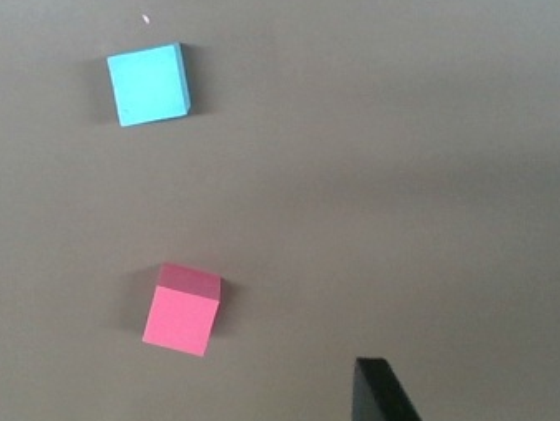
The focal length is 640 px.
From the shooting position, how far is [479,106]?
631mm

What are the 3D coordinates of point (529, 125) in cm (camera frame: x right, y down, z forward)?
(23.8, -8.4, 64.1)

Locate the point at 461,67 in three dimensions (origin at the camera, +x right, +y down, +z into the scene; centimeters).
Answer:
(17.0, -13.6, 61.7)

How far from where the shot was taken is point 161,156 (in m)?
0.617

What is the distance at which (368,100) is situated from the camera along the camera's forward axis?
0.619 meters

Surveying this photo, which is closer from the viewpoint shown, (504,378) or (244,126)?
(244,126)

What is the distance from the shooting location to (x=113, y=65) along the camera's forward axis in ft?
1.743

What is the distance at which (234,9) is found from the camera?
0.580 metres

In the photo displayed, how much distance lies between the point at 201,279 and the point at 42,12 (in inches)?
11.75

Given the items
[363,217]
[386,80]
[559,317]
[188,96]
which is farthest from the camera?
[559,317]

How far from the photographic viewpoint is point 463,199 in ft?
2.160

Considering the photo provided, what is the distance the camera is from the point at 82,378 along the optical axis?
68.4cm

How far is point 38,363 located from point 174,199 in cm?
23.5

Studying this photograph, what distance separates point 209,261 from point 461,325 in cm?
26.9

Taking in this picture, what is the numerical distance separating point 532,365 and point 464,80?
1.030 feet

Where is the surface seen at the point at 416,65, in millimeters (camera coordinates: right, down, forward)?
(128, -138, 613)

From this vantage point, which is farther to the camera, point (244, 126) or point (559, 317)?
point (559, 317)

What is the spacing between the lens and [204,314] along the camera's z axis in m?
0.610

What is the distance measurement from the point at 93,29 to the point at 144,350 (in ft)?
1.098

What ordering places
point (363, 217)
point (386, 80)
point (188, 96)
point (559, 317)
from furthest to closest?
1. point (559, 317)
2. point (363, 217)
3. point (386, 80)
4. point (188, 96)

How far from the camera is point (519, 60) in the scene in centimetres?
62.0

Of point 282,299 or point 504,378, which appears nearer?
point 282,299

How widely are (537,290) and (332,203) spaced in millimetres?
233
